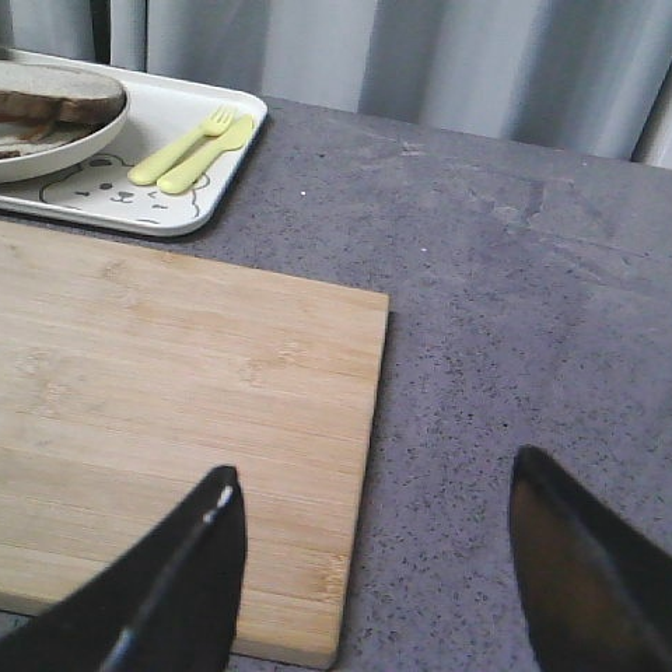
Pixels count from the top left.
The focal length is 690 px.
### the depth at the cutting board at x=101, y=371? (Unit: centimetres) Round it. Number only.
36

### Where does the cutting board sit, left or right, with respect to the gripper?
left

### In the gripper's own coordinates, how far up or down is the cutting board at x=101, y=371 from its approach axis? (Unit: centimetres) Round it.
down: 8

